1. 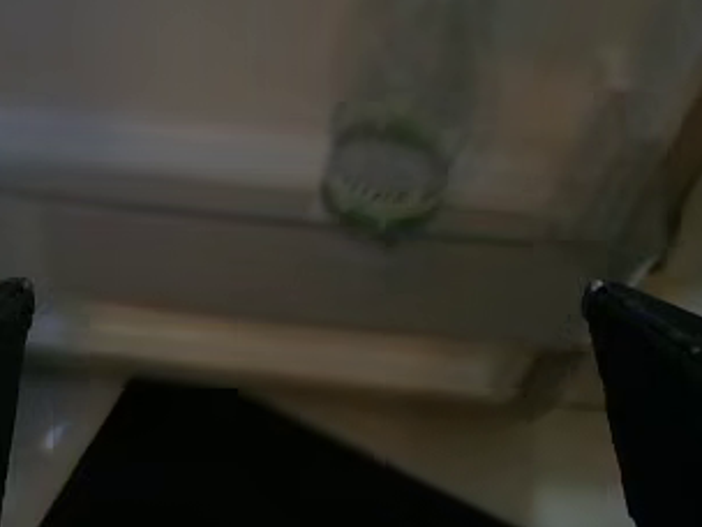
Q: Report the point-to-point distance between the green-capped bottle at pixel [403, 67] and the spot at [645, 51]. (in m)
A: 0.132 m
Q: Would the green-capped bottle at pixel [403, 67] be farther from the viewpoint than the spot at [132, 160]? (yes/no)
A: no
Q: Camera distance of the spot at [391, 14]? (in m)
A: 0.350 m
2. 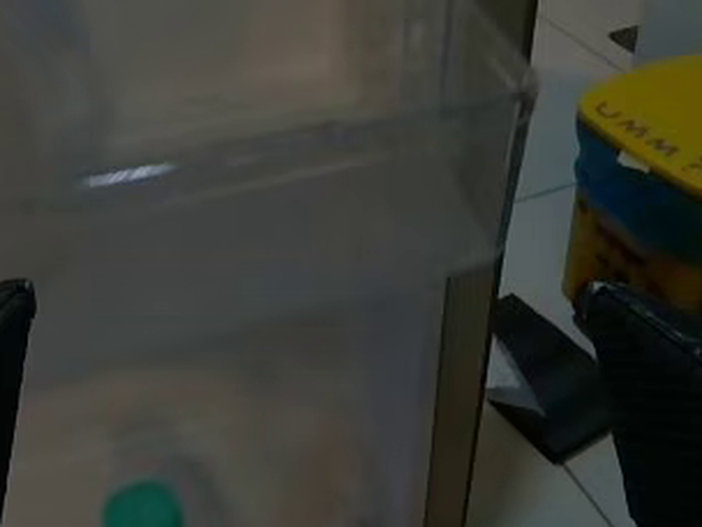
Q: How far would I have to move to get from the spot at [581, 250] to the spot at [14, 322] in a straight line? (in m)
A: 1.069 m
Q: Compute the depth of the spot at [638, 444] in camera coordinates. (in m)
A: 0.099 m
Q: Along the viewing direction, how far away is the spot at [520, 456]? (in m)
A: 1.012 m
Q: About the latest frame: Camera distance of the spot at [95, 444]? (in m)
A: 0.421 m
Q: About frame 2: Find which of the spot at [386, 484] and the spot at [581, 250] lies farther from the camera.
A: the spot at [581, 250]
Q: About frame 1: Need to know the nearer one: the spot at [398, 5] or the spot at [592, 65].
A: the spot at [398, 5]
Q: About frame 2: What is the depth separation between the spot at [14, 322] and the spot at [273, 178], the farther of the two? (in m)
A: 0.154 m
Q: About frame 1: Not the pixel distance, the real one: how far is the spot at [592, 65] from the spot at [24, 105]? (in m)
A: 0.312 m
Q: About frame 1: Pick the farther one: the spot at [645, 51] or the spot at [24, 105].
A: the spot at [24, 105]
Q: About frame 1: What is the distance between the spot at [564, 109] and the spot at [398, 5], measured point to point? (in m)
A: 0.164 m
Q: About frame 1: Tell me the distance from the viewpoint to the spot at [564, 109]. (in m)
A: 0.479 m
